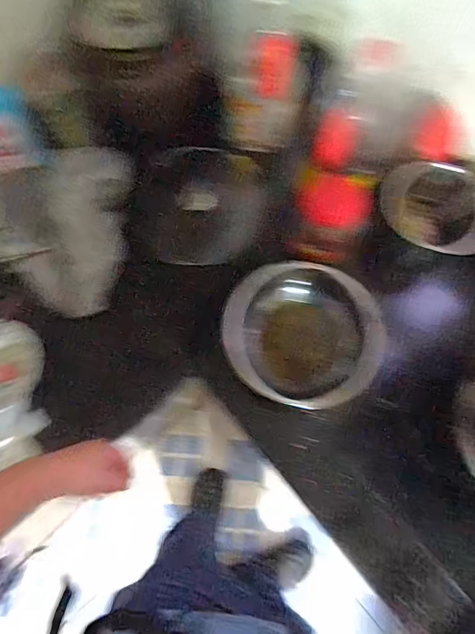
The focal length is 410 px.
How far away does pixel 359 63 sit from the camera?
0.66 m

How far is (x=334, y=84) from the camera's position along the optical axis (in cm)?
68.0

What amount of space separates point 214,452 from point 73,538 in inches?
18.48

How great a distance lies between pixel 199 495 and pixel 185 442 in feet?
0.55

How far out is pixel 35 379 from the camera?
0.64 metres

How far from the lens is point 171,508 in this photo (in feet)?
4.27

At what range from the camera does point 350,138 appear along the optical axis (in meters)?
0.66

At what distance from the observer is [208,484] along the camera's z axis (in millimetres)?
1303

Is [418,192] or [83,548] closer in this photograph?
[418,192]

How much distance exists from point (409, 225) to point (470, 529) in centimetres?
56.8

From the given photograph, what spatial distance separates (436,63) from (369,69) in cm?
10.2

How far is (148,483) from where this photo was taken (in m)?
1.32

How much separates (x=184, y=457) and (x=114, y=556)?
343 millimetres

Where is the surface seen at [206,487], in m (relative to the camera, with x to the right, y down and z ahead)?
(-0.097, 0.537, 1.299)

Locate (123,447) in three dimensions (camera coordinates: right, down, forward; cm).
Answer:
(-36.3, 41.5, 131.1)

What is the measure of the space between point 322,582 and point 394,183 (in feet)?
3.61

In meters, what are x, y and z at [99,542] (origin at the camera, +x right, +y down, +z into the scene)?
(-0.418, 0.682, 1.248)

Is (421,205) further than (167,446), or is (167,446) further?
(167,446)

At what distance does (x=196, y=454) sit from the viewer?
1334mm

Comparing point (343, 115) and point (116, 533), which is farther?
point (116, 533)

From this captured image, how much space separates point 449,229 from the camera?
65.4 cm
